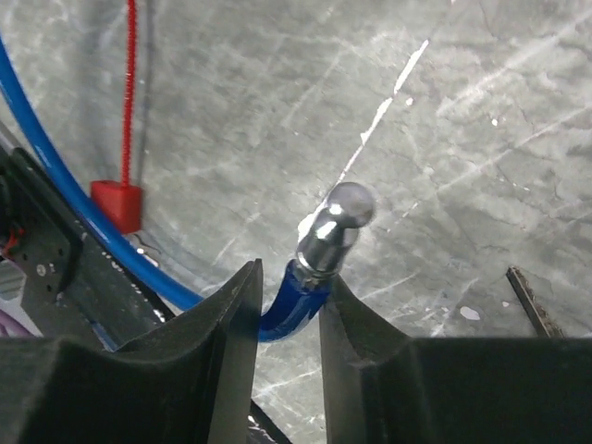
- Estimate the distance between the camera and the surface at [591, 80].
- 14.1 centimetres
- What's the depth to the surface at [76, 145]?
- 30.4 centimetres
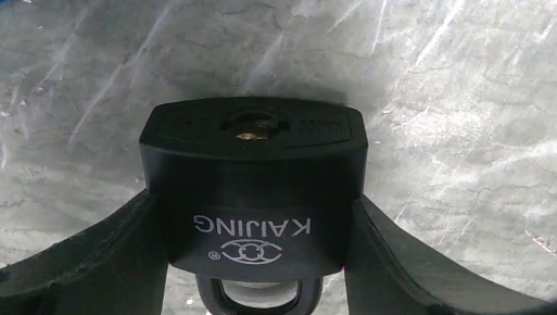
- Estimate the distance between the camera and the surface at [429, 230].
- 15.8 centimetres
- What's the depth to the surface at [340, 260]?
- 13.4 centimetres
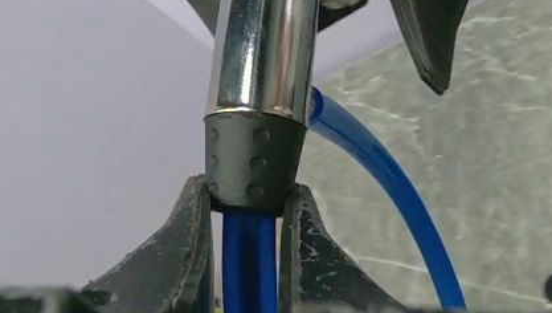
- Estimate the distance between the camera and the surface at [489, 190].
- 68.4 centimetres
- What's the depth to the surface at [516, 143]?
- 68.7 centimetres
